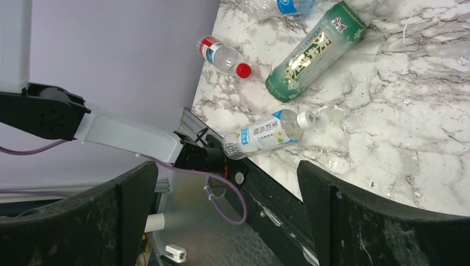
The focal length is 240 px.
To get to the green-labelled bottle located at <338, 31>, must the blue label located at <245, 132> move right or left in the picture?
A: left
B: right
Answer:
B
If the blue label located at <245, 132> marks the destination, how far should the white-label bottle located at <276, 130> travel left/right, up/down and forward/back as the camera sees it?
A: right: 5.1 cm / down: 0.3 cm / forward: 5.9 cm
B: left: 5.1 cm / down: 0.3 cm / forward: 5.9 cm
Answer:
B
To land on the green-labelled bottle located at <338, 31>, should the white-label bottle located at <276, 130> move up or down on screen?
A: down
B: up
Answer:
B
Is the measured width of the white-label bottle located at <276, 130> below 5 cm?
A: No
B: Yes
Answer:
A
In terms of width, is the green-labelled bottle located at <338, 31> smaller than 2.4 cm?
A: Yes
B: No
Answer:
B
